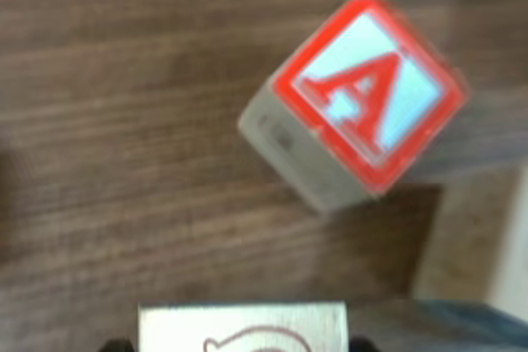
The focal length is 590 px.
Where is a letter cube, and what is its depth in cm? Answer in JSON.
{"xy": [363, 95], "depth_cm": 10.7}
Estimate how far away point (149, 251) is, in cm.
12.8
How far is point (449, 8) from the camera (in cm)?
15.5
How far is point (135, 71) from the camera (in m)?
0.136
